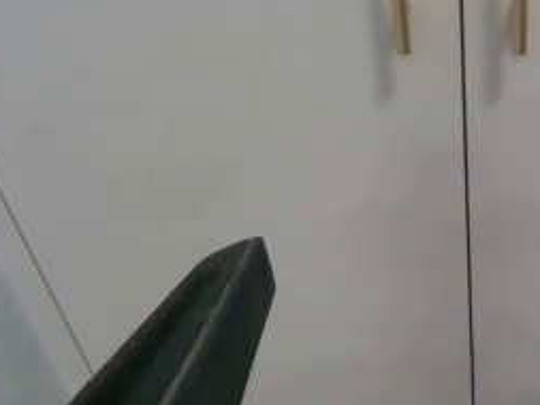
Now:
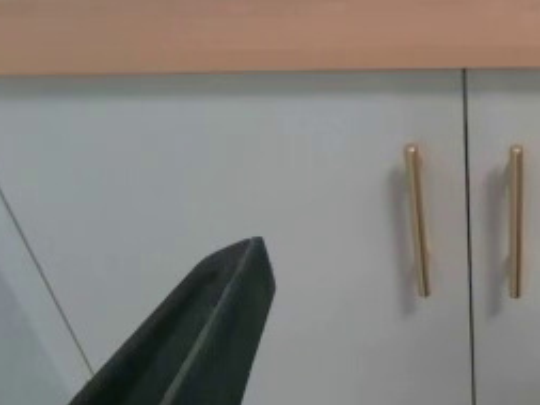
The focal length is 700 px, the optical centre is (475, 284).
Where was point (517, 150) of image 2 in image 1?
out of view
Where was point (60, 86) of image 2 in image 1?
out of view
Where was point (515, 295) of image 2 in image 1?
[519, 55]
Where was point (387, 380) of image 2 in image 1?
[362, 200]
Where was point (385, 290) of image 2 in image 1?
[357, 62]
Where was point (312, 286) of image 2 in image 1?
[267, 56]
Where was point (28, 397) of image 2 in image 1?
out of view
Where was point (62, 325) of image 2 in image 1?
out of view
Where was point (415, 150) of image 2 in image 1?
out of view
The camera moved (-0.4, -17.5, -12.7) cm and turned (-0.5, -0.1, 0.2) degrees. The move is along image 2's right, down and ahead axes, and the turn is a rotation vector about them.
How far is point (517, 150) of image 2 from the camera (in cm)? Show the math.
Same point in image 1: out of view, so can't triangulate
Depth by eye ≈ 52.4 cm
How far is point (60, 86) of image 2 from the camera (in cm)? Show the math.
Same point in image 1: out of view, so can't triangulate
Depth by eye ≈ 52.7 cm
